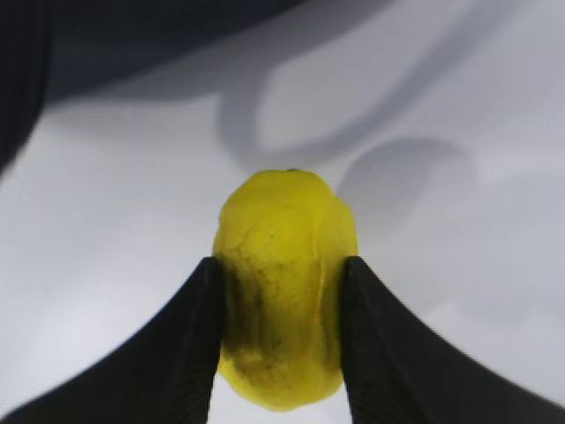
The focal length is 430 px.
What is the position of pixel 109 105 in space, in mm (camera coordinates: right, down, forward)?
(-87, -45, 216)

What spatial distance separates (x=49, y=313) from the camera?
22.2cm

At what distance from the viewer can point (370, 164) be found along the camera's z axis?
191 millimetres

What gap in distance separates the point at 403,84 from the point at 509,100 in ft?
0.14

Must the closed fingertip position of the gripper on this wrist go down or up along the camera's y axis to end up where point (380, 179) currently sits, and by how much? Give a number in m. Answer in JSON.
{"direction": "up", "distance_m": 0.033}

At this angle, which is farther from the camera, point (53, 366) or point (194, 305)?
point (53, 366)

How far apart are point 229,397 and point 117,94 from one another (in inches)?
6.10

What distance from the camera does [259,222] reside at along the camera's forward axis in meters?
0.12

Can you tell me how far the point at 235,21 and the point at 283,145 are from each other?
0.06m

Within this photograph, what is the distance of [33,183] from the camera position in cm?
22.4

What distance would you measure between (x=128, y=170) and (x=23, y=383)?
124mm

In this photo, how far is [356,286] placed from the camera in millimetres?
99

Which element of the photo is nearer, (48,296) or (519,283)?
(519,283)

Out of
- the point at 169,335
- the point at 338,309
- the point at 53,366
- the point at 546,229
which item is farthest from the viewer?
the point at 53,366

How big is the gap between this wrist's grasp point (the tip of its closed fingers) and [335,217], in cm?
2.6

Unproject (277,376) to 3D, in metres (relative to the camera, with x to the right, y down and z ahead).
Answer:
(-0.002, 0.046, 0.111)

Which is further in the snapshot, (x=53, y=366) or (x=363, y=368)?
(x=53, y=366)

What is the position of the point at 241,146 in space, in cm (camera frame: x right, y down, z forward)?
(-2.0, -2.3, 20.2)

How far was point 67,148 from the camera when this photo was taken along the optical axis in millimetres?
221

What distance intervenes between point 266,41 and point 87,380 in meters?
0.17

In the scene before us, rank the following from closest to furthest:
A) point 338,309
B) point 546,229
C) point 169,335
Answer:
point 169,335
point 338,309
point 546,229

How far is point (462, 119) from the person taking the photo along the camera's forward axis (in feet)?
0.60

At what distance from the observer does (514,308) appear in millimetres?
177

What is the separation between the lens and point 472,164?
0.18 metres

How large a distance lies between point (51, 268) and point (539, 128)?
23.5 centimetres

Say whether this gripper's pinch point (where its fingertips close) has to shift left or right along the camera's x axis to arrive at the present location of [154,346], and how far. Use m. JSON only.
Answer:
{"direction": "left", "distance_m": 0.021}

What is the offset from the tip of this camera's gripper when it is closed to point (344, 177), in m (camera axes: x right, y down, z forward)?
(0.028, -0.034, 0.071)
